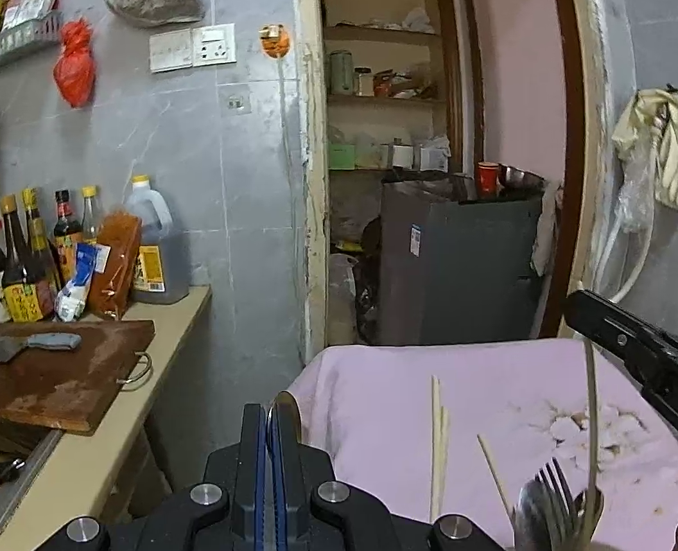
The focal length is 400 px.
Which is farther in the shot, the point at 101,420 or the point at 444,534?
the point at 101,420

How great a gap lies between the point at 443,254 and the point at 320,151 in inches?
24.07

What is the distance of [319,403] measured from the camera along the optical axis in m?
0.493

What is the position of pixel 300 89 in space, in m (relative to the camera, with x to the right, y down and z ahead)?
(-0.061, -0.361, 0.705)

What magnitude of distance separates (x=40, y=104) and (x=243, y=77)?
461 millimetres

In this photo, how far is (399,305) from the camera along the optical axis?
150.0 cm

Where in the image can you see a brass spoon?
[286,397]

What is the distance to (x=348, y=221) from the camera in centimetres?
202.5

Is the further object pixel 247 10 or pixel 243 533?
pixel 247 10

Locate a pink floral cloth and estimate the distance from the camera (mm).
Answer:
(497, 400), 476 mm

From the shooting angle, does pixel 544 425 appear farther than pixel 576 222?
No

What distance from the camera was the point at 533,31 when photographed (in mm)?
1161

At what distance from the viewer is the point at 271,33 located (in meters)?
0.635

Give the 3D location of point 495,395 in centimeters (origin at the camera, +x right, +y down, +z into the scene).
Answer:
(21.7, 15.3, 48.7)

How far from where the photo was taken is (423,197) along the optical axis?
4.118ft

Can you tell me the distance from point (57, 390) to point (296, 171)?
0.572m

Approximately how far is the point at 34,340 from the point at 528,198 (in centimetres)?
140.7

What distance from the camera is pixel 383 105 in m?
1.981

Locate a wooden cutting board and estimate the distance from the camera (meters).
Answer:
(41, 374), 0.413 meters

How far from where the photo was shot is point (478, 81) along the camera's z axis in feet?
5.569
